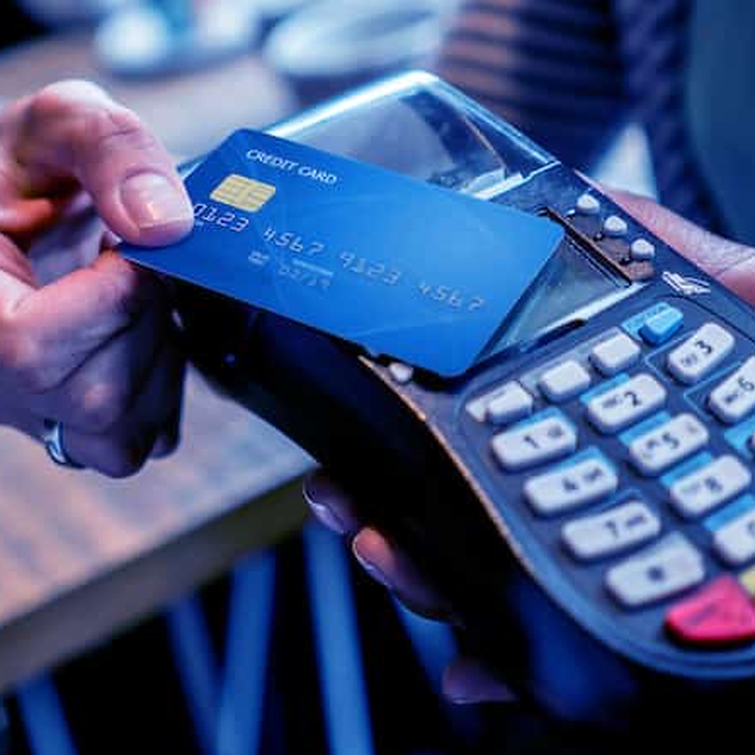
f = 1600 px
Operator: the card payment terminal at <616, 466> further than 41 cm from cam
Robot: No.
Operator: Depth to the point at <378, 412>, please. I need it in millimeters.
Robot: 298 mm.
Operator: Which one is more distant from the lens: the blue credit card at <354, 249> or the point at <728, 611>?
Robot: The blue credit card at <354, 249>.
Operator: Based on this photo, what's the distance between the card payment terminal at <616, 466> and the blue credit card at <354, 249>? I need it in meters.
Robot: 0.065 m.
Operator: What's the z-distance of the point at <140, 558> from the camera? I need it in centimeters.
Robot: 40.6 cm.
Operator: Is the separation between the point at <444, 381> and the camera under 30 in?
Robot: Yes.
